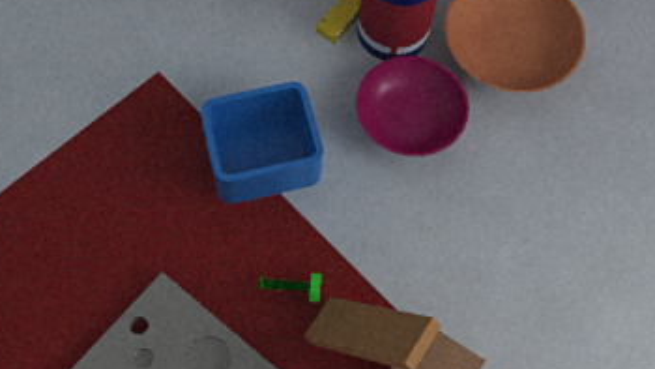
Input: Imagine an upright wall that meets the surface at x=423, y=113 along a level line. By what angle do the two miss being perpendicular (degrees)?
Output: 0°
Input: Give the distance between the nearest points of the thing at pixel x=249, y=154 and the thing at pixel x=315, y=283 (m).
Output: 0.08 m
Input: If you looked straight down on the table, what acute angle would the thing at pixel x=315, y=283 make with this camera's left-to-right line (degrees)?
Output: 4°
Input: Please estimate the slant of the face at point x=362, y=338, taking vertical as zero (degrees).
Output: 39°
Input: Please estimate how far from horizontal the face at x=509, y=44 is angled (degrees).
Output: 0°
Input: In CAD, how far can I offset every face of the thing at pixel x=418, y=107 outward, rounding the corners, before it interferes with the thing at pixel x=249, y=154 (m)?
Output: 0.04 m
